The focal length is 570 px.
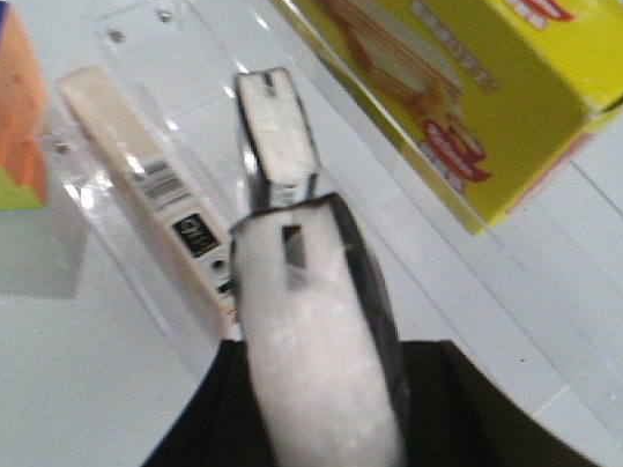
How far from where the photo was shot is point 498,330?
0.384m

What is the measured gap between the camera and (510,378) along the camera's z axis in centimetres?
37.1

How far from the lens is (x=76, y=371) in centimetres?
33.3

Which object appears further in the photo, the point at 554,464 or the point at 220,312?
the point at 220,312

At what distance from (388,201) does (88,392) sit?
0.754 ft

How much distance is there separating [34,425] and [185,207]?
0.152 m

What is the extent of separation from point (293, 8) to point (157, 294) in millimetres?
193

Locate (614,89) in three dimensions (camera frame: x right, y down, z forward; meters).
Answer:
(0.086, -0.041, 0.160)

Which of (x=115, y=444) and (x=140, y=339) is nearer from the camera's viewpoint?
(x=115, y=444)

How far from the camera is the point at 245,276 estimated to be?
99 mm

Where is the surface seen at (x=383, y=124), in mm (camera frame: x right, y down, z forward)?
(31, -47, 245)

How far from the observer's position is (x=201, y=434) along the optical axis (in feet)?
0.300

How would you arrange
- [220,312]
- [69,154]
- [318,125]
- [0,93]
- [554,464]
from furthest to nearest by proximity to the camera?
[318,125] → [69,154] → [0,93] → [220,312] → [554,464]

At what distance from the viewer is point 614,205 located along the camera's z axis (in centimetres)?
44.2

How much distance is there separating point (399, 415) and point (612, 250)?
1.303 ft

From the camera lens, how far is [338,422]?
0.280 ft

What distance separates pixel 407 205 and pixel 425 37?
227 mm

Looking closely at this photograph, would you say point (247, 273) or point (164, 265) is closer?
point (247, 273)

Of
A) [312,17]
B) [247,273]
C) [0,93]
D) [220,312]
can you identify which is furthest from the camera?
[0,93]

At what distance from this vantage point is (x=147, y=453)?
12.71 inches

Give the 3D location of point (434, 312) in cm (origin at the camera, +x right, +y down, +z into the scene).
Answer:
(8.2, 5.3, 38.1)

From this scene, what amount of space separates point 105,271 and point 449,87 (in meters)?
0.250

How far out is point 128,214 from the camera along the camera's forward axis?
1.192ft
